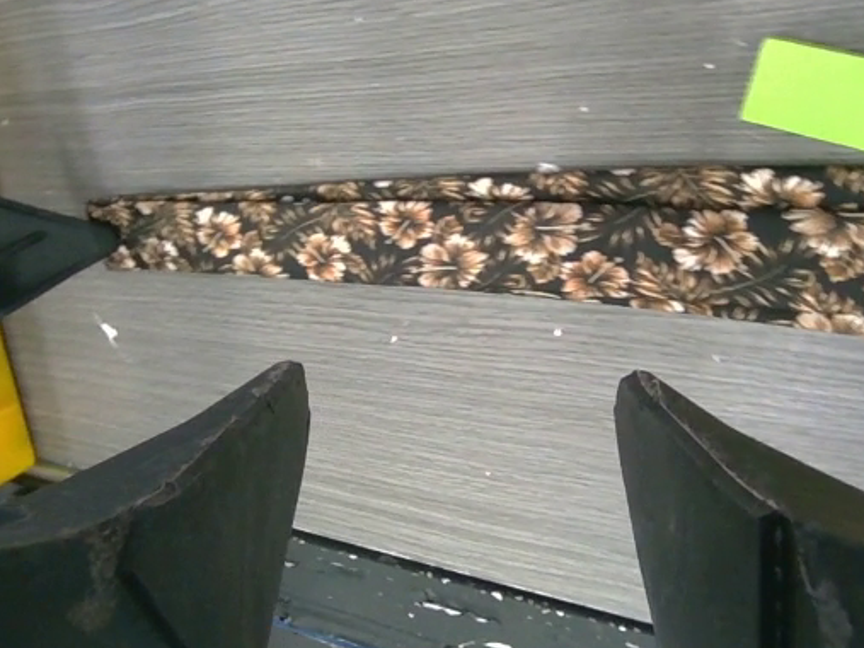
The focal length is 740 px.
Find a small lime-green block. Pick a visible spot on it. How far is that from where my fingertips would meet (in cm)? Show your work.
Where the fingertips would meet: at (459, 387), depth ~ 14.9 cm
Small lime-green block: at (858, 101), depth ~ 20.3 cm
Forward = object depth - fingertip depth = 20.3 - 14.9 = 5.4 cm
Right of the fingertips ~ 10.9 cm
Down from the fingertips ~ -7.2 cm
Straight-line distance = sqrt(forward**2 + right**2 + down**2) = sqrt(5.4**2 + 10.9**2 + (-7.2)**2) = 14.1 cm
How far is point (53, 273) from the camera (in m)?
0.352
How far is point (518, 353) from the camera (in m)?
0.303
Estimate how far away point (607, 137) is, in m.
0.262
